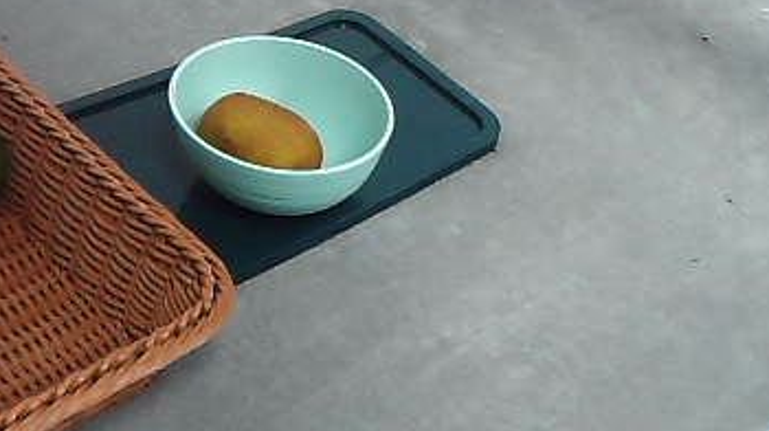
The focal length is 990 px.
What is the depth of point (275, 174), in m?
0.523
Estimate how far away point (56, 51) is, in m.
0.624
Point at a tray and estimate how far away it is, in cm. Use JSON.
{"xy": [422, 128], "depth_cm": 65.2}
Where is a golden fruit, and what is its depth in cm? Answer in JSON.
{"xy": [260, 128], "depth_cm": 54.3}
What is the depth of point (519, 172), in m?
0.651
